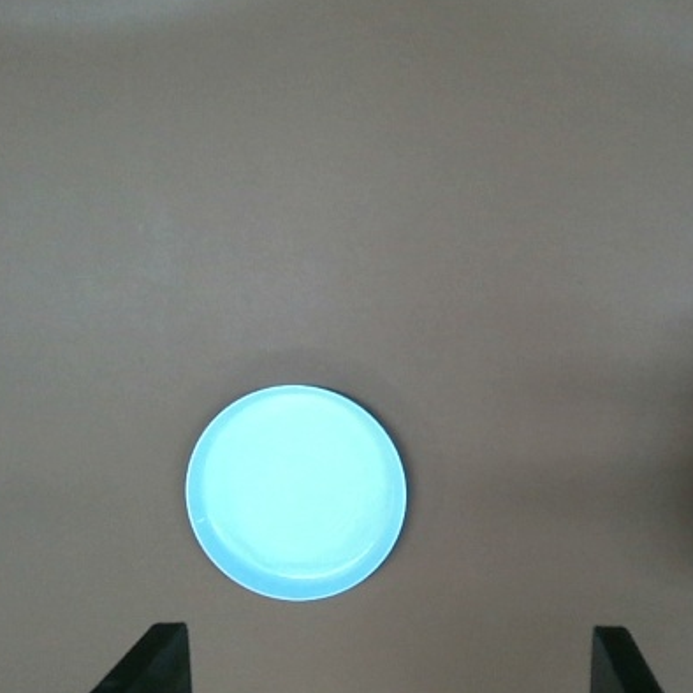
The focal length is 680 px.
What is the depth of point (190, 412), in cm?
58.5
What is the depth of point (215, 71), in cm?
55.2
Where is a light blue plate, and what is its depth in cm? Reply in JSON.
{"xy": [296, 488], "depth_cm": 59.1}
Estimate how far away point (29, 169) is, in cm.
56.1
